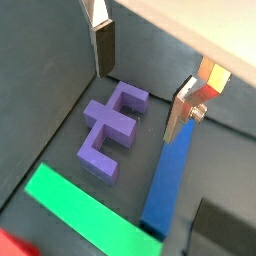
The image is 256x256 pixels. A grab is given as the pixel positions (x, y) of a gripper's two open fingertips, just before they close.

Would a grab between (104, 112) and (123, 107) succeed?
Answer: No

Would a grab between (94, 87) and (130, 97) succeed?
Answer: No

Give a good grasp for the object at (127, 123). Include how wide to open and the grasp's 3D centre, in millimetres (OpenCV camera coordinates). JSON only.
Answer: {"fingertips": [[115, 152], [134, 118]], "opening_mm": 69, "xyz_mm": [1, 8, 303]}

